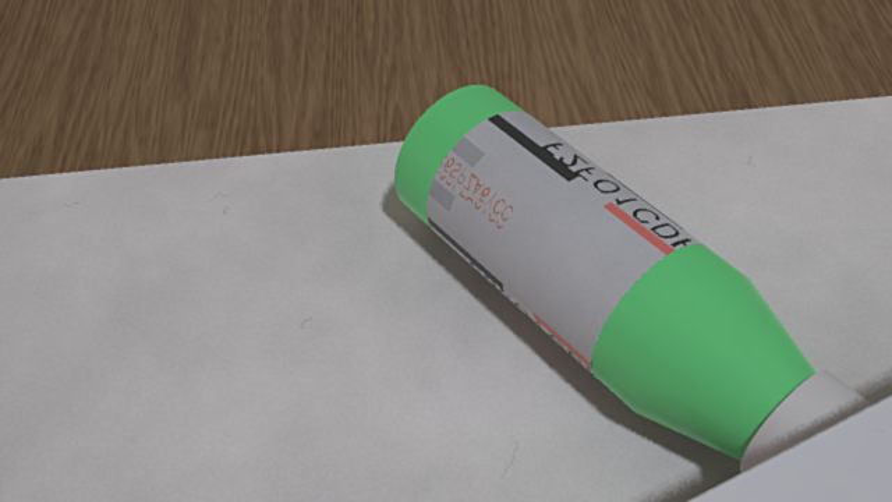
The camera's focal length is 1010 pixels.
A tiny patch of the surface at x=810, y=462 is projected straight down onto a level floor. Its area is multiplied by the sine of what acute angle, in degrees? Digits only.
90
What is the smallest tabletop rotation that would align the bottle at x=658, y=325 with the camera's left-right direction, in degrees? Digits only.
51
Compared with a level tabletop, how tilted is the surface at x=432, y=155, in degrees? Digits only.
45
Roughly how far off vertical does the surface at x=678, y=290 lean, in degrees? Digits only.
79
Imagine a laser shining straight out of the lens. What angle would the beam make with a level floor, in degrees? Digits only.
49
